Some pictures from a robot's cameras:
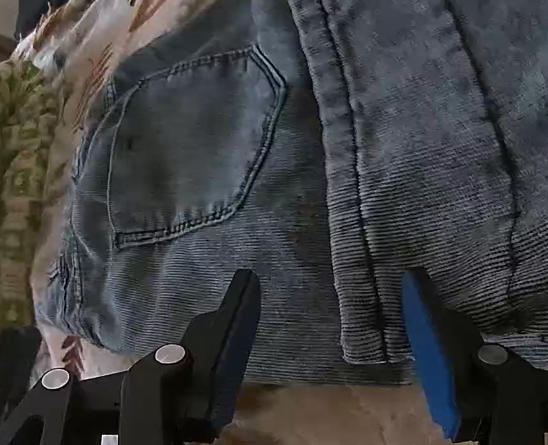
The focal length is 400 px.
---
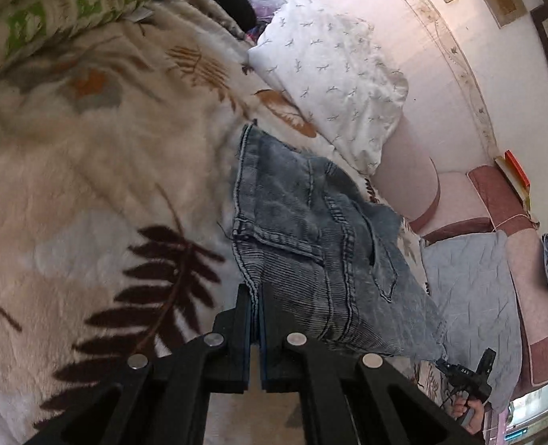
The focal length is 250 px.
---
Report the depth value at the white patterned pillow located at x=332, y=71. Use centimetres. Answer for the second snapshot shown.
Roughly 40.0 centimetres.

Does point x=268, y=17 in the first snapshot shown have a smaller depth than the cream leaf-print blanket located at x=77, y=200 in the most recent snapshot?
No.

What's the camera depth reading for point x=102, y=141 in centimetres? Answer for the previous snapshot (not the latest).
Roughly 23.7 centimetres.

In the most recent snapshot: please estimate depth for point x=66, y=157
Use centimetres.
Roughly 8.5 centimetres.

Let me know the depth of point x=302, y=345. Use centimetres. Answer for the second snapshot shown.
Roughly 7.3 centimetres.

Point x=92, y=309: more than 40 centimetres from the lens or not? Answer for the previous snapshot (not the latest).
No.

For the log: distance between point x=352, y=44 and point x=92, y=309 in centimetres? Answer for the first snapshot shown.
Roughly 21.3 centimetres.

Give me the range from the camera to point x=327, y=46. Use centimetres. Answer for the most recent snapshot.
Roughly 38.5 centimetres.

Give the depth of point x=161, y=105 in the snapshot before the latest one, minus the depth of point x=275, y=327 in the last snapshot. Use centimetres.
14.0 centimetres.

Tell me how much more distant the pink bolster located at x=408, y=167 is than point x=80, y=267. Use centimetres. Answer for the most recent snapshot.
Roughly 56.6 centimetres.

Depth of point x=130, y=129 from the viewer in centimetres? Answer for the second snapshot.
Roughly 14.0 centimetres.

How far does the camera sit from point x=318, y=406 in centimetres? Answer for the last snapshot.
Roughly 4.8 centimetres.

